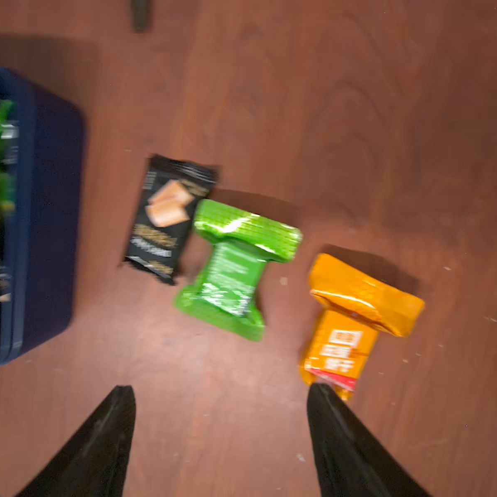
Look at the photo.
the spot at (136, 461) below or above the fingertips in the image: below
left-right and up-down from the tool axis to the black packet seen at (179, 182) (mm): 34 to the left, 38 up
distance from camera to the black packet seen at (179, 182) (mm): 196
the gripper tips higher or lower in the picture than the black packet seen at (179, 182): lower
